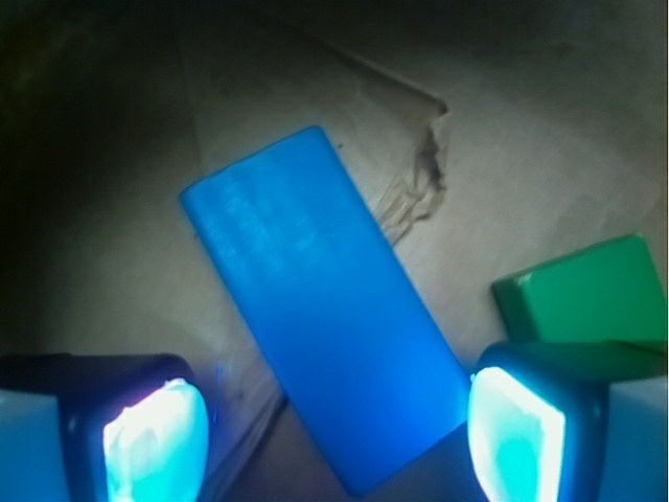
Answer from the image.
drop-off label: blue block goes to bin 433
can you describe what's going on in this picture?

a blue rectangular block sits in the middle of a dull greyish-brown surface, with part of a green block off to the right. the surface has a wrinkled, torn-looking patch near the blue block. two gripper fingers with bright glowing tips show at the bottom corners, and the top of the view is quite dark.

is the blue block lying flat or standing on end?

lying flat

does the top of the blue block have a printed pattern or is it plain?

plain, with a slight sheen

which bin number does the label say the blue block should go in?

the label says it goes in bin 433.

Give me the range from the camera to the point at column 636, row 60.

Approx. 0.067m.

